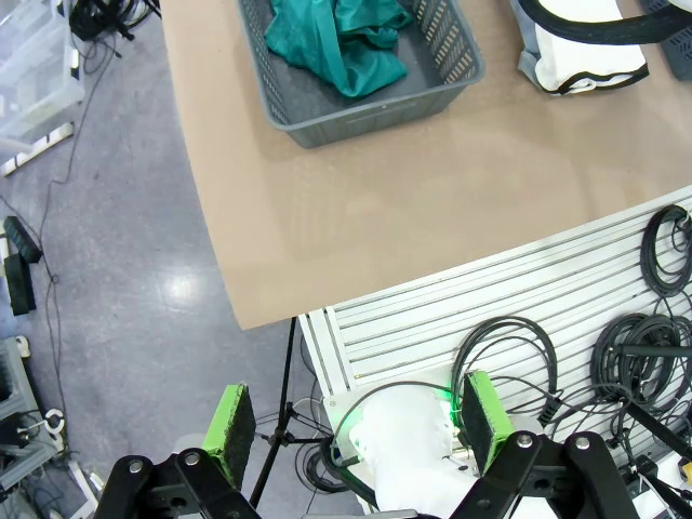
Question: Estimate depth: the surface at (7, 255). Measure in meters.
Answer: 1.38m.

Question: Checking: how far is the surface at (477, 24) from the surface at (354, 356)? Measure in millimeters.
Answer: 547mm.

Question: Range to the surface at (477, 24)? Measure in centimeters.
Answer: 45cm.

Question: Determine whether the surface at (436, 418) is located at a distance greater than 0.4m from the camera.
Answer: Yes.

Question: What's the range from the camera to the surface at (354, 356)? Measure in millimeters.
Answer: 634mm.

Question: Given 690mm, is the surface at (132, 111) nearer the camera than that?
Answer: No.

